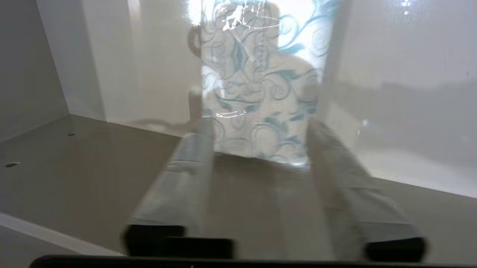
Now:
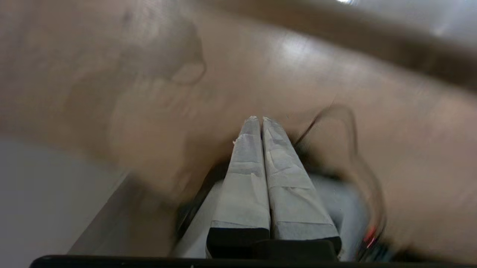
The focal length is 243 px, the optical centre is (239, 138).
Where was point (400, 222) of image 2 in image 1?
out of view
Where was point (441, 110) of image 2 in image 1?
out of view
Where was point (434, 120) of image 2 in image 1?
out of view
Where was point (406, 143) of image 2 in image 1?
out of view
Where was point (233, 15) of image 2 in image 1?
out of view
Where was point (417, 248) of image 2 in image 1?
out of view
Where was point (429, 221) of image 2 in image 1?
out of view
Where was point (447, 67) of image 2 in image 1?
out of view
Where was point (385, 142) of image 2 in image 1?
out of view
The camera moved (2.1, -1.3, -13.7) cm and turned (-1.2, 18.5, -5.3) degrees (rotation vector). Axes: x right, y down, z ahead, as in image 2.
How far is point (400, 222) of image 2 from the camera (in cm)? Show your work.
In image 1: out of view, so can't triangulate
Depth ≈ 96.0 cm
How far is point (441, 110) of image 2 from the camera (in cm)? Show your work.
In image 1: out of view, so can't triangulate
Depth ≈ 76.8 cm
